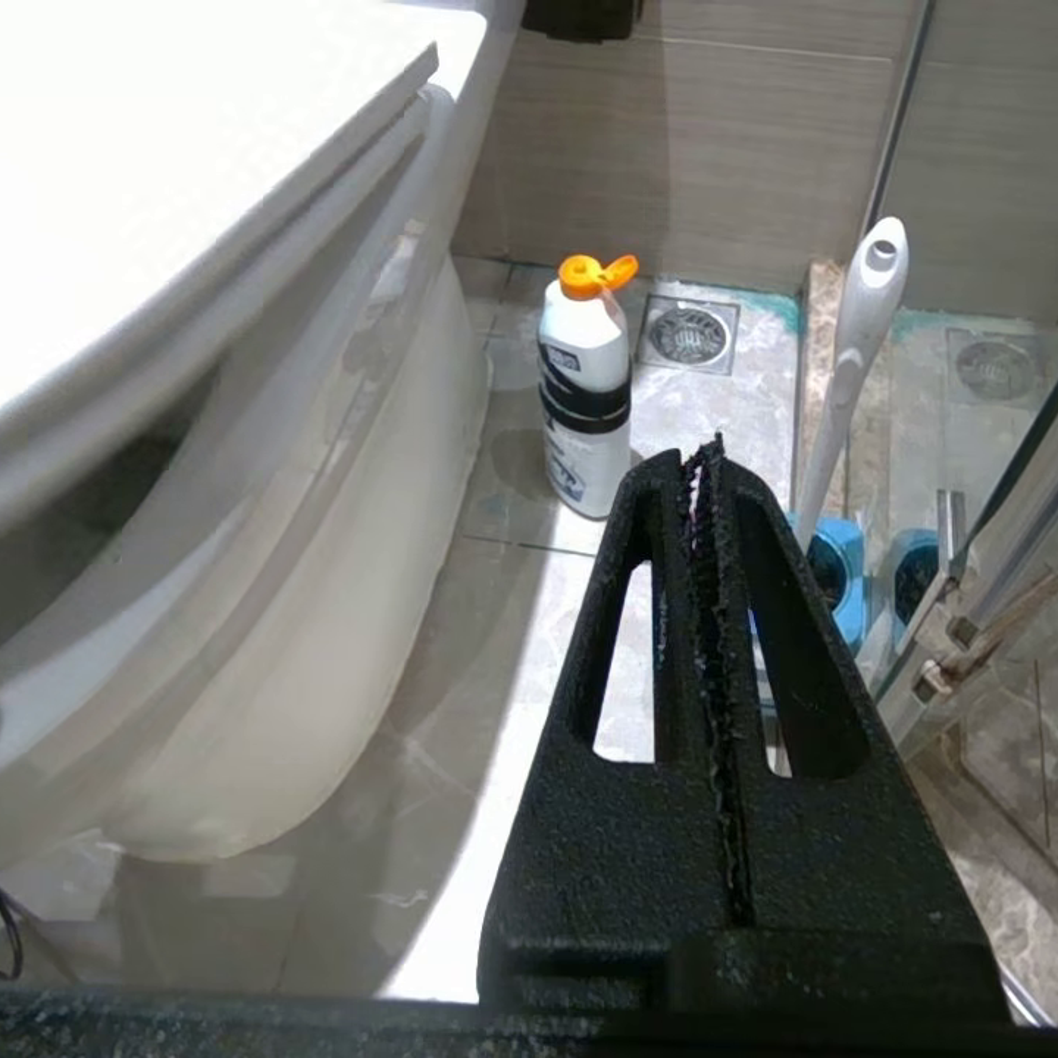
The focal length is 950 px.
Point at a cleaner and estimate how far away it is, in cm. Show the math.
Pixel: (585, 398)
Endpoints: (538, 386), (631, 388)
Size in pixels = √((631 - 538)² + (388 - 386)²) = 93 px
Actual size ≈ 7.0 cm
Distance = focal length · actual size / size in pixels = 950 · 7.0 / 93 = 71.5 cm
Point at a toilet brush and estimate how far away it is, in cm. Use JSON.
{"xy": [860, 354], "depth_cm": 44.7}
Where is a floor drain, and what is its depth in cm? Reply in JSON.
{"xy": [689, 332], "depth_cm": 95.7}
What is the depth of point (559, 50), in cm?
81.0
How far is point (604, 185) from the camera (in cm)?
91.3
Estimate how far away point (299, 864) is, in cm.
67.6
